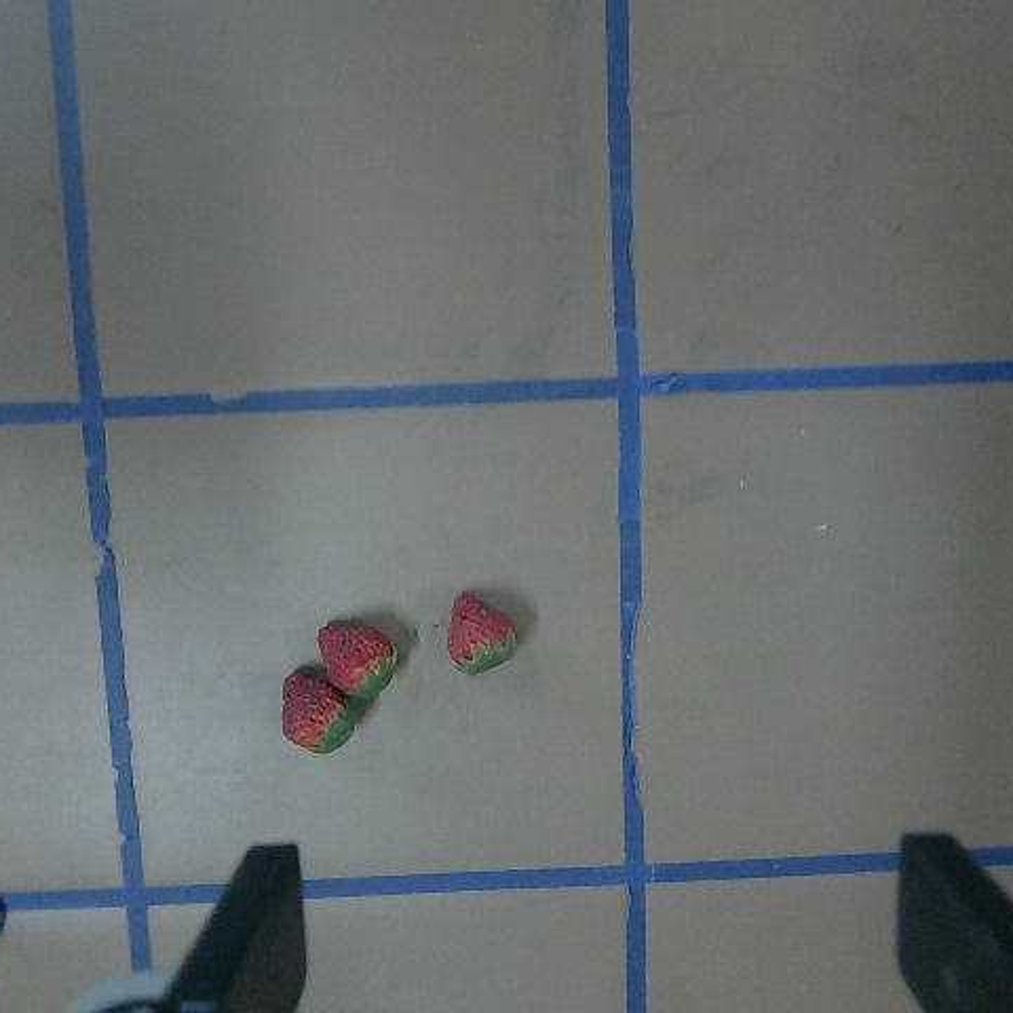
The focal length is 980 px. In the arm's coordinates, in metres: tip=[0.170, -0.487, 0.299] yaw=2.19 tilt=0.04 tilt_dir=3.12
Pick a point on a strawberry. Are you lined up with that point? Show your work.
Strawberry: pixel (482, 634)
Spot straight below the gripper: (536, 589)
Offset right in the image ≈ -0.026 m
Offset up in the image ≈ -0.016 m
Image right, in the arm's axes = (cos(yaw), sin(yaw)) = (cos(2.19), sin(2.19)) = (-0.580, 0.814)
Image up, in the arm's axes = (-sin(yaw), cos(yaw)) = (-0.814, -0.580)
Move = offset right * image right + offset up * image up = -0.026 * (-0.580, 0.814) + (-0.016) * (-0.814, -0.580) = (0.028, -0.012) m
New position = tip + move = (0.170, -0.487) + (0.028, -0.012) = (0.198, -0.499) m
Length of the move = sqrt(0.028^2 + (-0.012)^2) = 0.030 m
Lined up (within 0.02 m)? 0.030 >= 0.02, so no
